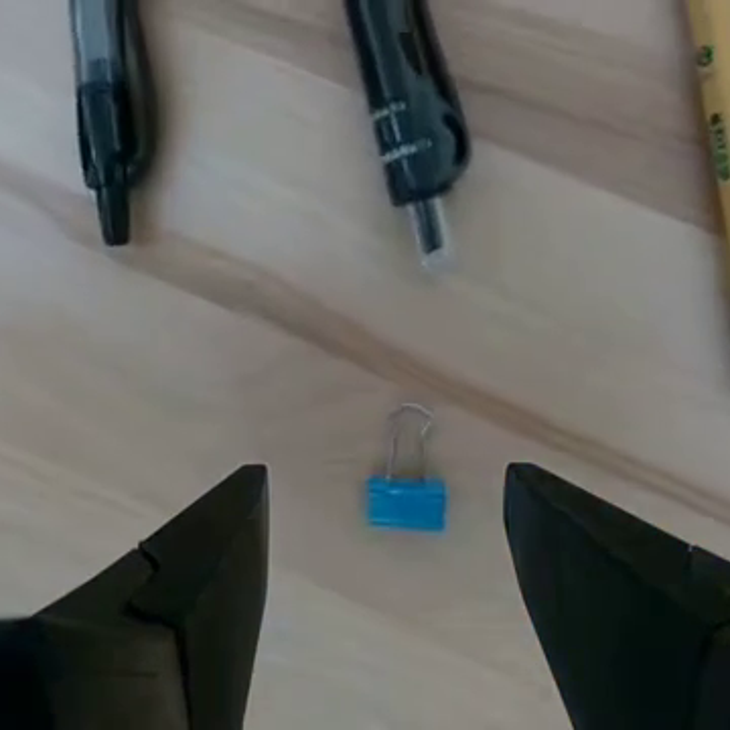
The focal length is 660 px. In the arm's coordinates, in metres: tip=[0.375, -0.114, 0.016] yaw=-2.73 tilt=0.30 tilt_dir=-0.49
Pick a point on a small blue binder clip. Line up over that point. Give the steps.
Small blue binder clip: pixel (408, 497)
Spot straight below the gripper: (401, 456)
Gap right in the picture ≈ 0.002 m
Gap up in the picture ≈ -0.006 m
Picture right, in the arm's axes = (cos(yaw), sin(yaw)) = (cos(-2.73), sin(-2.73)) = (-0.916, -0.400)
Picture up, in the arm's axes = (-sin(yaw), cos(yaw)) = (0.400, -0.916)
Move = gap right × picture right + gap up × picture up = 0.002 × (-0.916, -0.400) + (-0.006) × (0.400, -0.916) = (-0.004, 0.005) m
New position = tip + move = (0.375, -0.114) + (-0.004, 0.005) = (0.371, -0.109) m
Distance to move = √((-0.004)² + 0.005²) = 0.006 m
Lined up to begin with (within 0.02 m)? 0.006 < 0.02, so yes
